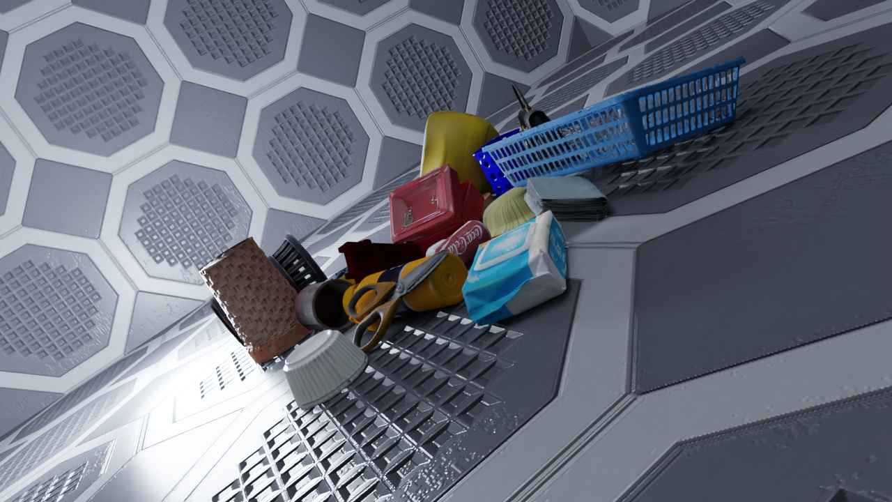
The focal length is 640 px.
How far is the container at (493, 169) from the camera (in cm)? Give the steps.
Edges: (500, 134), (499, 195)
Physical span parallel to the image plane ≈ 12.4 cm
Apparent span = √((500 − 499)² + (195 − 134)²) = 61 px
Distance = focal length × physical span / apparent span = 640 × 12.4 / 61 = 130.1 cm
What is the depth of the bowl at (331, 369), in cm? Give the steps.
Edges: (295, 400), (365, 353)
Physical span parallel to the image plane ≈ 11.7 cm
Apparent span = √((365 − 295)² + (400 − 353)²) = 84 px
Distance = focal length × physical span / apparent span = 640 × 11.7 / 84 = 89.1 cm
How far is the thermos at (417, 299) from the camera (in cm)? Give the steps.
Edges: (342, 304), (467, 273)
Physical span parallel to the image plane ≈ 19.3 cm
Apparent span = √((467 − 342)² + (304 − 273)²) = 129 px
Distance = focal length × physical span / apparent span = 640 × 19.3 / 129 = 95.8 cm
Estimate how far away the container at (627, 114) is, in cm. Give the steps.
Edges: (477, 160), (738, 74)
Physical span parallel to the image plane ≈ 43.6 cm
Apparent span = √((738 − 477)² + (160 − 74)²) = 275 px
Distance = focal length × physical span / apparent span = 640 × 43.6 / 275 = 101.5 cm
